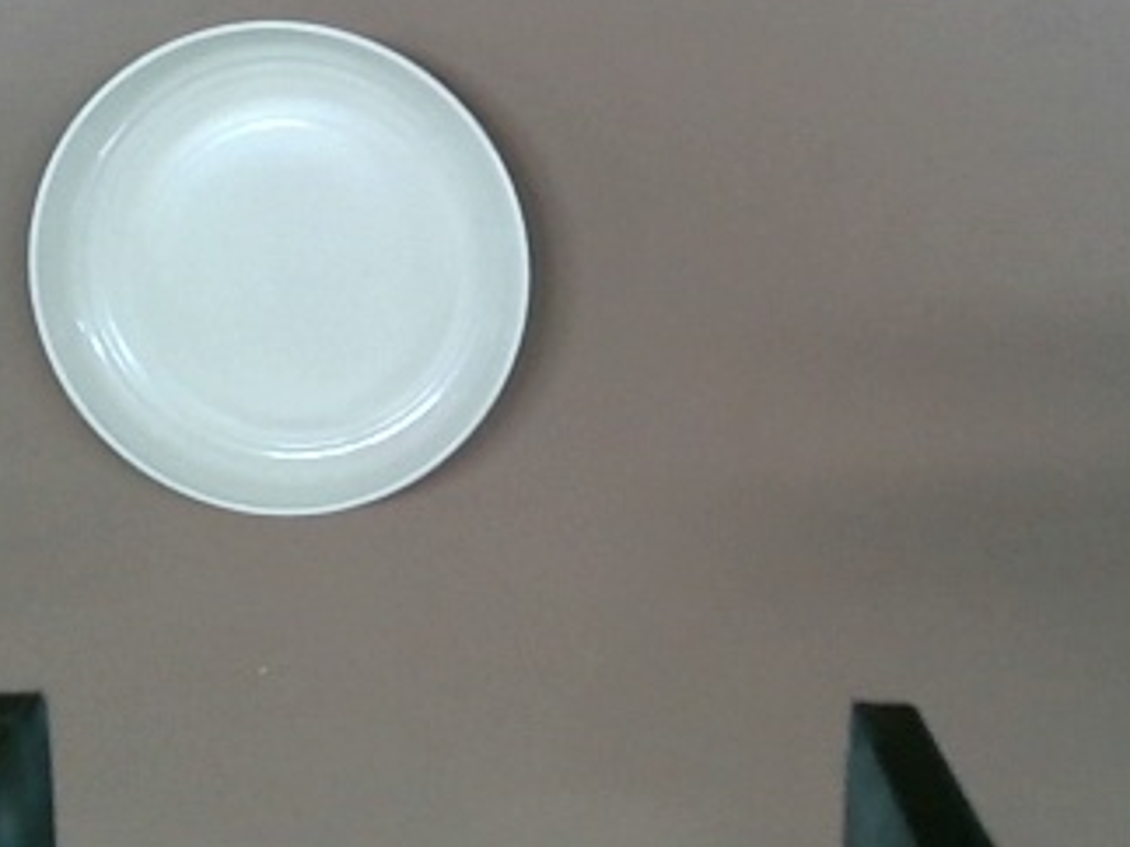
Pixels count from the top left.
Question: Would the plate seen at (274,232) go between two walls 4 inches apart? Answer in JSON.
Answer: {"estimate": false}

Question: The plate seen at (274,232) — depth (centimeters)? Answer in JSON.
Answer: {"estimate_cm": 55.3}

